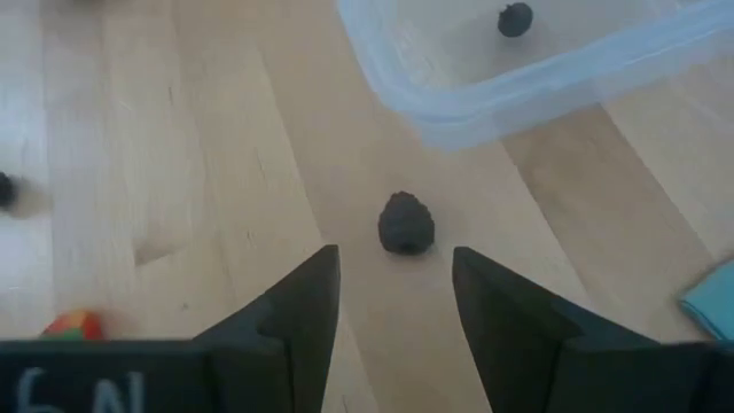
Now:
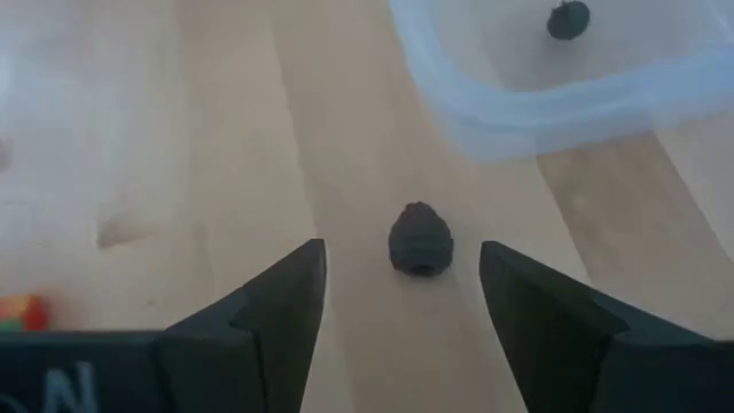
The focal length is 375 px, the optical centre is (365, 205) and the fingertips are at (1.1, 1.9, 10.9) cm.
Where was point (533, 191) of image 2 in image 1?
[500, 170]
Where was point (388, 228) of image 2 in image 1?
[377, 217]
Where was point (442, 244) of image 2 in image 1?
[424, 226]
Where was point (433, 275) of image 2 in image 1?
[419, 253]
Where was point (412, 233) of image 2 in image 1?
[397, 219]
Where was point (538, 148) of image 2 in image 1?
[501, 132]
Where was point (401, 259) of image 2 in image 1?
[390, 242]
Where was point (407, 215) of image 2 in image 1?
[392, 203]
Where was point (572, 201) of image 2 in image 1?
[536, 174]
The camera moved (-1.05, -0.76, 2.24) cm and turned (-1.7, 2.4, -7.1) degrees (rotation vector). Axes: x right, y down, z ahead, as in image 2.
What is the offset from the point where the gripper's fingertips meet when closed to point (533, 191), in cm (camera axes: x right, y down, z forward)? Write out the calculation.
In image 1: (500, 170)
Lens distortion: small
Without the rotation = (500, 170) rotated by (1.7, -2.4, 7.1) degrees = (487, 175)
Parallax in x = 487 − 533 = -46 px
Pixels from centre = 487 − 365 = 122 px
Depth = (focal length × move right − pixels from centre × move ahead) ÷ parallax = (375 × (-1.05) − 122 × 2.24) ÷ (-46) = (-393.75 − 273.28) ÷ (-46) = -667.03 ÷ (-46) = 14.5 cm
Right of the camera = (x − centre x) × depth ÷ focal length = (533 − 365) × 14.5 ÷ 375 = 6.5 cm
Down from the camera = (y − centre y) × depth ÷ focal length = (191 − 205) × 14.5 ÷ 375 = -0.5 cm
Offset = (right, down, depth) − fingertips = (6.5, -0.5, 14.5) − (1.1, 1.9, 10.9) = (5.4, -2.4, 3.6) cm
Is that point where the fingertips would close? no
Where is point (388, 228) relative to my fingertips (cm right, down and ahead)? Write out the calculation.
In image 1: (377, 217)
Lens distortion: small
Without the rotation = (377, 217) rotated by (1.7, -2.4, 7.1) degrees = (360, 206)
Parallax in x = 360 − 388 = -28 px
Pixels from centre = 360 − 365 = -5 px
Depth = (focal length × move right − pixels from centre × move ahead) ÷ parallax = (375 × (-1.05) − (-5) × 2.24) ÷ (-28) = (-393.75 − (-11.2)) ÷ (-28) = -382.55 ÷ (-28) = 13.7 cm
Right of the camera = (x − centre x) × depth ÷ focal length = (388 − 365) × 13.7 ÷ 375 = 0.8 cm
Down from the camera = (y − centre y) × depth ÷ focal length = (228 − 205) × 13.7 ÷ 375 = 0.8 cm
Offset = (right, down, depth) − fingertips = (0.8, 0.8, 13.7) − (1.1, 1.9, 10.9) = (-0.3, -1.1, 2.8) cm
Is that point where the fingertips would close? no
